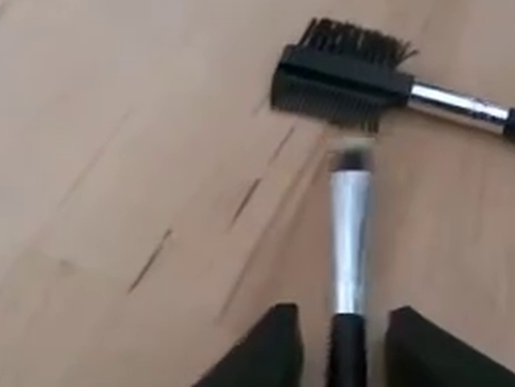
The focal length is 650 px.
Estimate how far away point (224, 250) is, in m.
0.09
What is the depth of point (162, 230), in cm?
8.9
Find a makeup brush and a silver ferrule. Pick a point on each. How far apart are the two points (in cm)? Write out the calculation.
Makeup brush: pixel (340, 82), depth: about 10.0 cm
Silver ferrule: pixel (352, 182), depth: about 9.1 cm
Offset across the image: about 1.6 cm
Depth offset = 10.0 - 9.1 = 0.9 cm
Straight-line distance = sqrt(offset across the image^2 + depth offset^2) = sqrt(1.6^2 + 0.9^2) = 1.8 cm
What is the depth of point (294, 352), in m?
0.08
